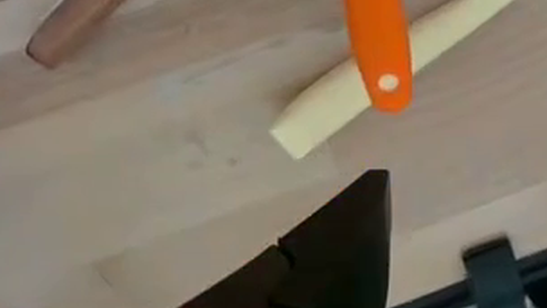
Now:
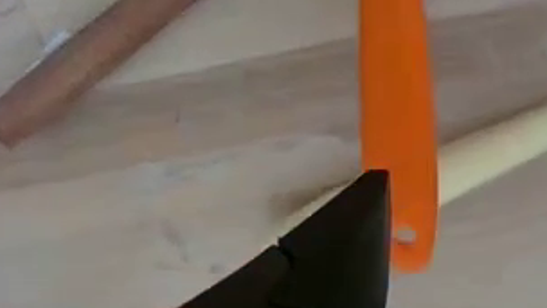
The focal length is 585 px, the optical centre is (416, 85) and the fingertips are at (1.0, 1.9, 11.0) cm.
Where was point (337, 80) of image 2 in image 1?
out of view
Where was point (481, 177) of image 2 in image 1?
[443, 46]
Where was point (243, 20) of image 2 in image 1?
out of view
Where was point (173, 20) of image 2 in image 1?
out of view
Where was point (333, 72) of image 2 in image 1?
out of view
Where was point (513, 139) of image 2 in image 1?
[464, 13]
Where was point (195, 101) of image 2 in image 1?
[201, 13]
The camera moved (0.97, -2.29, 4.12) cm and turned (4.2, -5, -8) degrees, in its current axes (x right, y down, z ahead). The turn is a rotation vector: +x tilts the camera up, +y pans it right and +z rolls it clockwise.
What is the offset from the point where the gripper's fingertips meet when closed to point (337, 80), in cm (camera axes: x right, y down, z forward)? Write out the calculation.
Match in image 1: out of view, so can't triangulate
Depth by eye ≈ 16.5 cm
Right of the camera = (x - centre x) × depth / focal length = (337 - 416) × 16.5 / 585 = -2.2 cm
Down from the camera = (y - centre y) × depth / focal length = (80 - 85) × 16.5 / 585 = -0.1 cm
From the fingertips = (right, down, depth) - fingertips = (-2.2, -0.1, 16.5) - (1.0, 1.9, 11.0) = (-3.2, -2.0, 5.5) cm
Between the fingers? no
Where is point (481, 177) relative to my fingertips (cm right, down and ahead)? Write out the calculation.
Match in image 1: (443, 46)
Lens distortion: small
Without the rotation = (443, 46) rotated by (-4.2, 5, 8) degrees = (496, 96)
Parallax in y = 96 - 177 = -81 px
Pixels from centre = 96 - 85 = 11 px
Depth = (focal length × move down - pixels from centre × move ahead) / parallax = (585 × (-2.29) - 11 × 4.12) / (-81) = (-1339.65 - 45.32) / (-81) = -1384.97 / (-81) = 17.1 cm
Right of the camera = (x - centre x) × depth / focal length = (481 - 416) × 17.1 / 585 = 1.9 cm
Down from the camera = (y - centre y) × depth / focal length = (177 - 85) × 17.1 / 585 = 2.7 cm
From the fingertips = (right, down, depth) - fingertips = (1.9, 2.7, 17.1) - (1.0, 1.9, 11.0) = (0.9, 0.8, 6.1) cm
Between the fingers? no
